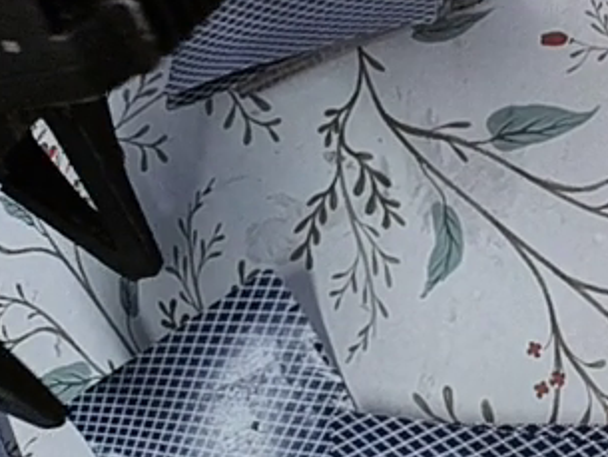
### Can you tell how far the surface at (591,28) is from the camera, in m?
around 0.188 m

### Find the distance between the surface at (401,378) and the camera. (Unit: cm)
around 17.8 cm

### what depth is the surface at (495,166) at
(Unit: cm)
around 18.6 cm

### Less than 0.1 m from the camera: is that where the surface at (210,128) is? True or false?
false

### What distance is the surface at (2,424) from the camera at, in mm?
around 231 mm

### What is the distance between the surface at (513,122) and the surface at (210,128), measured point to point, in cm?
around 10.1 cm

